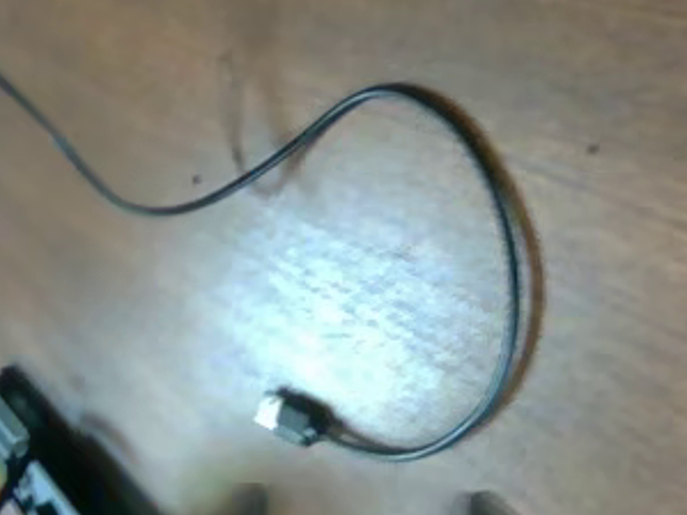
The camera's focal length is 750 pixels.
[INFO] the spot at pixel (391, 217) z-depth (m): 0.240
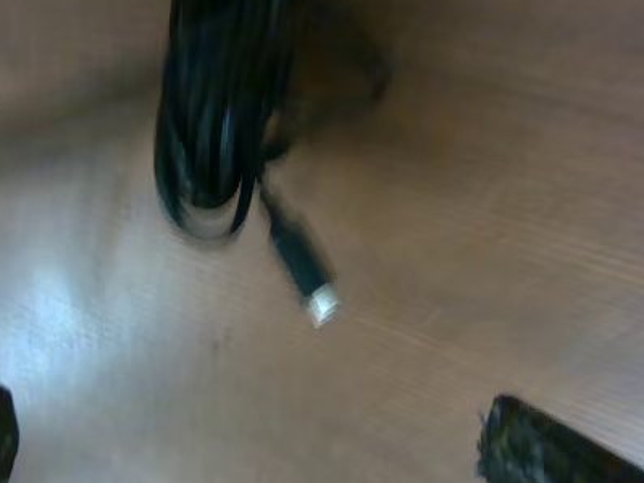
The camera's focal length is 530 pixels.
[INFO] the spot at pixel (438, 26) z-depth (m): 0.176
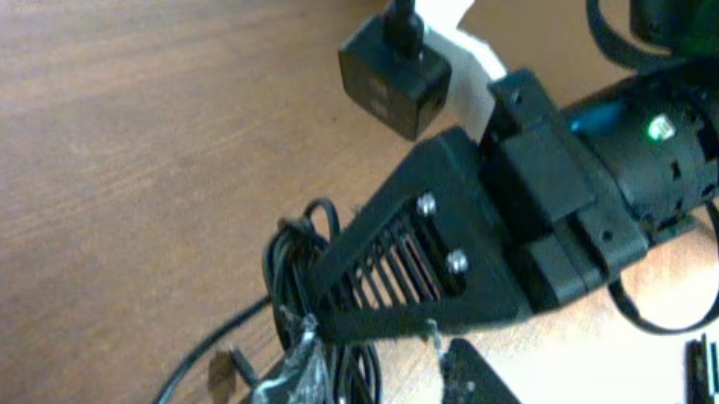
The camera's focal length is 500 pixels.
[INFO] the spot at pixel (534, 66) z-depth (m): 0.835
